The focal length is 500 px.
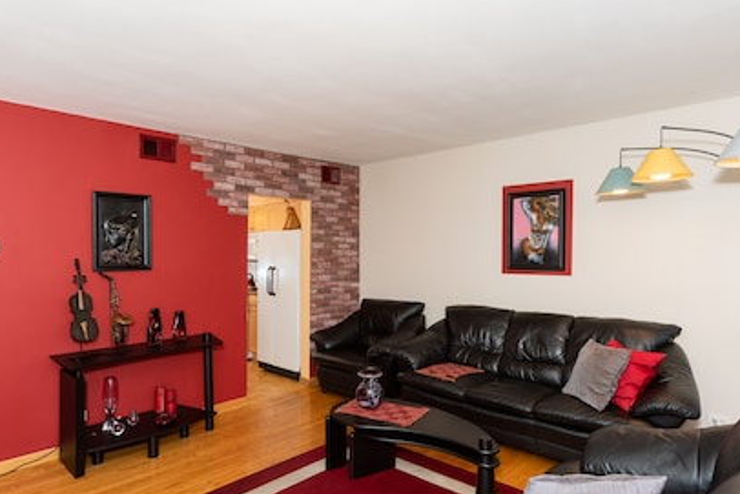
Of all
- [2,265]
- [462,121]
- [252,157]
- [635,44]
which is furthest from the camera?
[252,157]

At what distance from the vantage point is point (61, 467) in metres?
3.31

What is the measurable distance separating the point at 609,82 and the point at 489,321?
2156 millimetres

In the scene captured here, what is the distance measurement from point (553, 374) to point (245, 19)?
3.25 metres

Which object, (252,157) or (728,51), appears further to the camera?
(252,157)

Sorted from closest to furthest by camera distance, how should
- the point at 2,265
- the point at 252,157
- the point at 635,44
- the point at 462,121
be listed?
the point at 635,44 → the point at 2,265 → the point at 462,121 → the point at 252,157

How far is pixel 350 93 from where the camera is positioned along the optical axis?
327 cm

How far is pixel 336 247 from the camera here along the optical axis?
5.73 metres

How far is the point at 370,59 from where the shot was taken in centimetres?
270

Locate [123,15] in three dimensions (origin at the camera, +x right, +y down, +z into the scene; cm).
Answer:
(-108, -100, 214)

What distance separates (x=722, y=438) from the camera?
1948 mm

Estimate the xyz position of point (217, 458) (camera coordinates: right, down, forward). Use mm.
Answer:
(-1087, 1503, 3455)

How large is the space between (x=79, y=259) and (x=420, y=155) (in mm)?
3387

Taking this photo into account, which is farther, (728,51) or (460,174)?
(460,174)

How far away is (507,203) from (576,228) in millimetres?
643

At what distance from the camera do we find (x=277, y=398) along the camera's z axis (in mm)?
4879

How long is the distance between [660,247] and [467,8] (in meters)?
2.67

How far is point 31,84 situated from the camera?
297cm

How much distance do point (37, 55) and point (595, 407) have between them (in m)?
3.85

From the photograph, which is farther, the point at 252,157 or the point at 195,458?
the point at 252,157

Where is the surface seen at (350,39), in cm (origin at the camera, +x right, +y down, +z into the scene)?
(-10, -100, 245)

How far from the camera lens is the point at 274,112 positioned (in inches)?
143

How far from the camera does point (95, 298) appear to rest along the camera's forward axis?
370 centimetres
